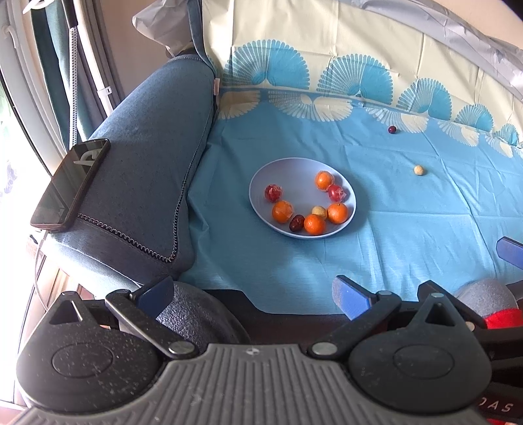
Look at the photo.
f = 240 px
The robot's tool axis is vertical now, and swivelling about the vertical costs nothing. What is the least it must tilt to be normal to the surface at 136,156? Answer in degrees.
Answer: 37°
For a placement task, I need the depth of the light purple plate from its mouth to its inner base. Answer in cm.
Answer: 2 cm
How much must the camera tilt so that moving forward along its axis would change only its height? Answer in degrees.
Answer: 39°
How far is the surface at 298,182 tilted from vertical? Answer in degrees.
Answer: 83°
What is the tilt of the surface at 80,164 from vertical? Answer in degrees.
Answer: 85°
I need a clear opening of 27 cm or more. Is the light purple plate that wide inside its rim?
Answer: no
